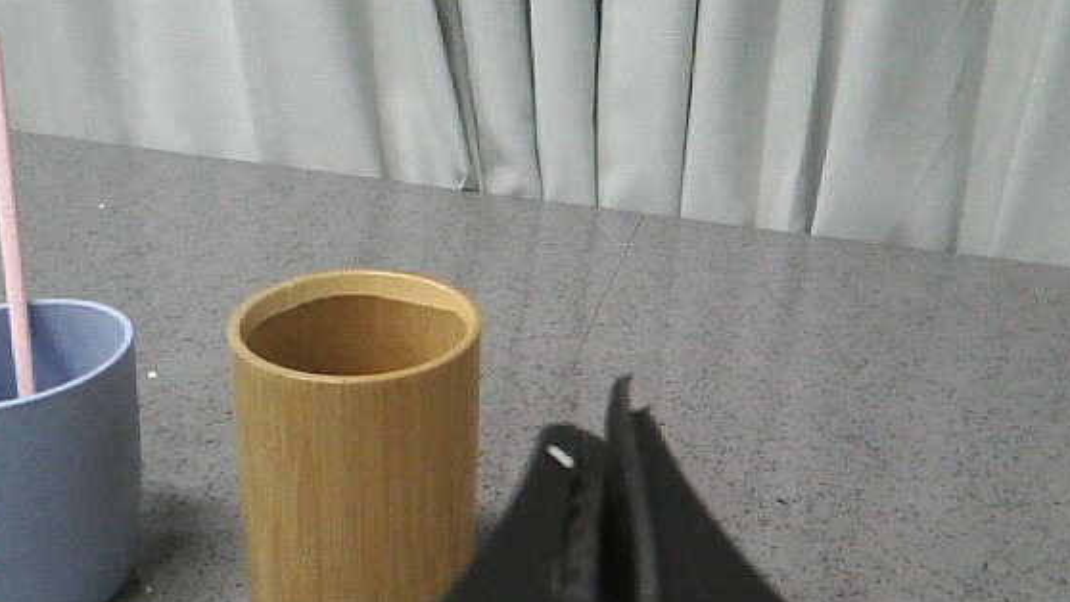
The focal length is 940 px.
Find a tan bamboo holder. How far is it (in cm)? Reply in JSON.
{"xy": [355, 361], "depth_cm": 36.0}
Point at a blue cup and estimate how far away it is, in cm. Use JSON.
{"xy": [58, 449], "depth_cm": 32.0}
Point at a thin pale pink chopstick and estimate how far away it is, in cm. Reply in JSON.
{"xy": [10, 280], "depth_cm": 35.6}
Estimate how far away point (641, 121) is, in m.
0.771
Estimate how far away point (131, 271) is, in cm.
64.1
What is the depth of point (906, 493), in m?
0.459
